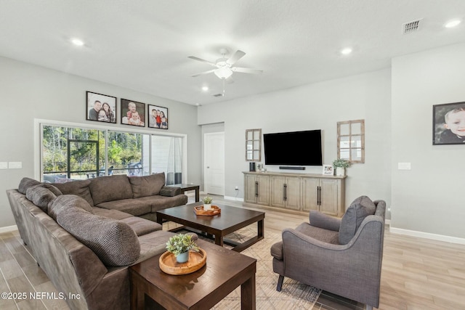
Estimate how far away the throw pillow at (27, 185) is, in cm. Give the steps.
Opposite edges: (19, 192), (37, 180)
Physical size ≈ 28.9 cm
Apparent size = sqrt((37 - 19)^2 + (192 - 180)^2) = 22 px
Focal length ≈ 220 px
Distance = focal length * physical size / apparent size = 220 * 28.9 / 22 = 289.0 cm
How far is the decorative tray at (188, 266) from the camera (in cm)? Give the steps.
Opposite edges: (158, 264), (206, 259)
Physical size ≈ 32.3 cm
Apparent size = sqrt((206 - 158)^2 + (264 - 259)^2) = 48 px
Distance = focal length * physical size / apparent size = 220 * 32.3 / 48 = 148.0 cm
